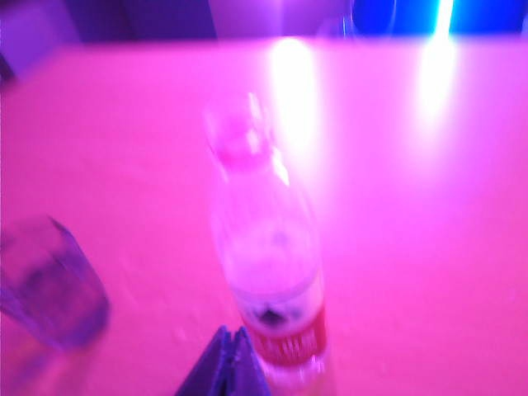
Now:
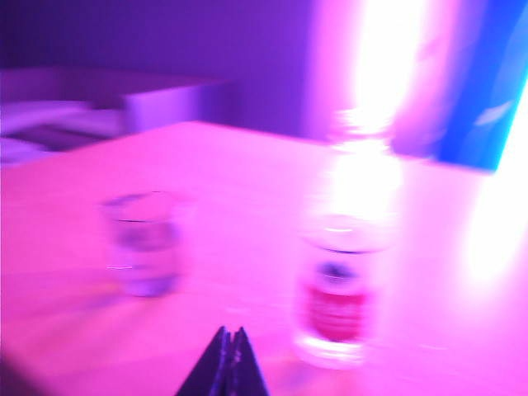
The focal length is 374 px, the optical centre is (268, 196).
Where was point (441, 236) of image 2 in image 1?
[385, 149]
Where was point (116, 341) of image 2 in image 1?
out of view
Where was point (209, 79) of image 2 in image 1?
out of view
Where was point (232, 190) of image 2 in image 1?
[142, 148]
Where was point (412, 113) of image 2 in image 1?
out of view
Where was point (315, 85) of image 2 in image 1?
out of view
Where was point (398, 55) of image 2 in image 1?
out of view
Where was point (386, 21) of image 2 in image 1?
out of view
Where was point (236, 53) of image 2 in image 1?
out of view
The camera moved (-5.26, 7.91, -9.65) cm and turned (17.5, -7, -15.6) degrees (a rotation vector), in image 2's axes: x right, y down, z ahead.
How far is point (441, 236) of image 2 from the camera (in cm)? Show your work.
In image 1: (385, 149)
Lens distortion: small
Without the rotation = (385, 149) rotated by (-17.5, 7, 15.6) degrees = (433, 306)
Parallax in y = 306 - 236 = 70 px
Pixels from centre = 306 - 196 = 110 px
Depth = (focal length * move down - pixels from centre * move ahead) / parallax = (374 * 7.91 - 110 * (-9.65)) / 70 = (2958.34 - (-1061.5)) / 70 = 4019.84 / 70 = 57.4 cm
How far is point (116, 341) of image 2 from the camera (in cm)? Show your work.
In image 1: out of view, so can't triangulate
Depth: about 36.3 cm
